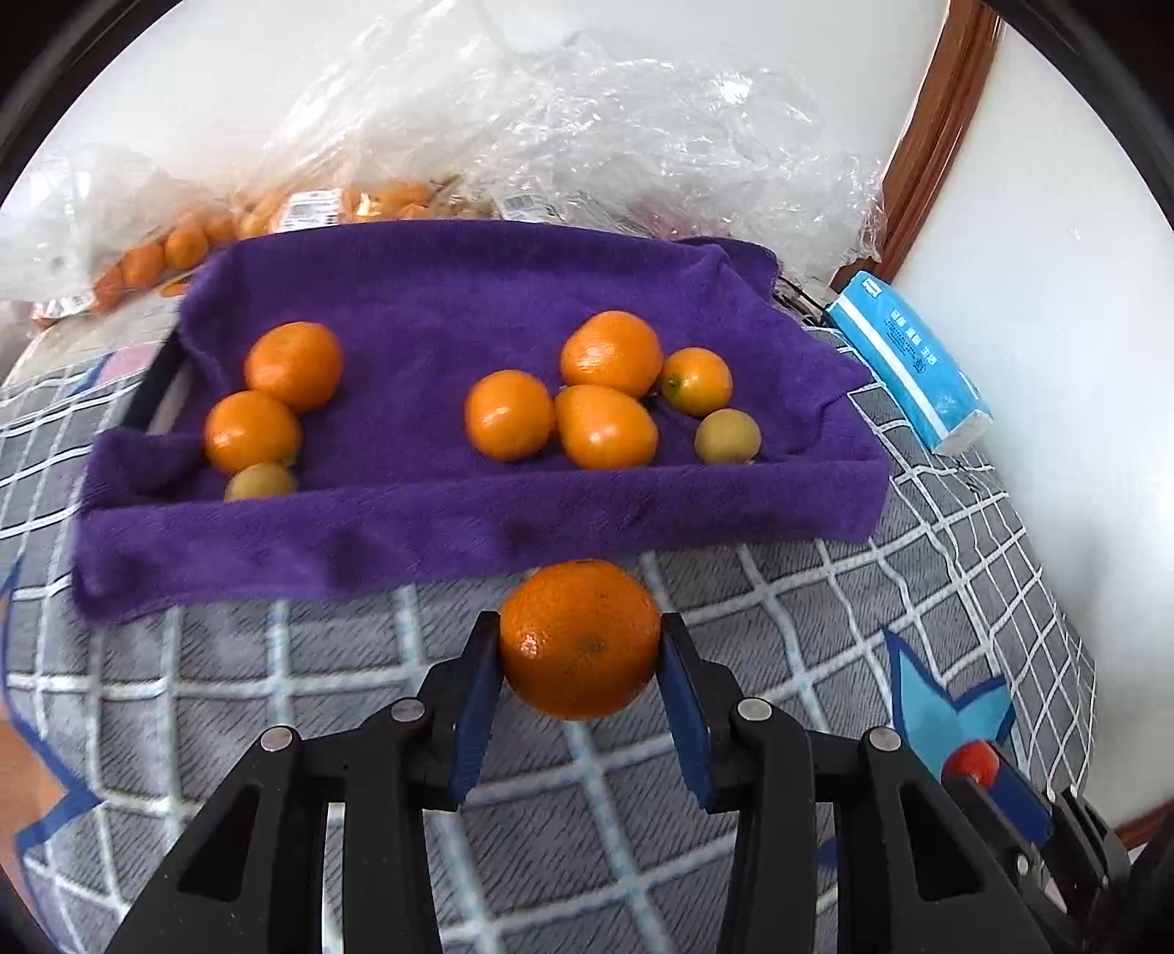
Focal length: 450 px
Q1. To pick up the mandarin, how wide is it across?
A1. 0.038 metres

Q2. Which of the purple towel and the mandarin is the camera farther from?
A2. the purple towel

